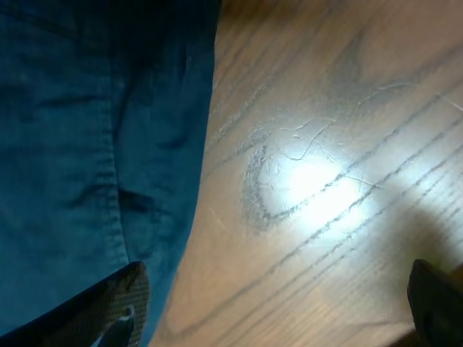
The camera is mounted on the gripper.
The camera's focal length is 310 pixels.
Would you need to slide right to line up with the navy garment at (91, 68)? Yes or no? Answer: no
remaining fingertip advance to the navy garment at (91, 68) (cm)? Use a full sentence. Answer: Only counting the approach direction, the navy garment at (91, 68) is forward of the fingertip plane by 10.2 centimetres.
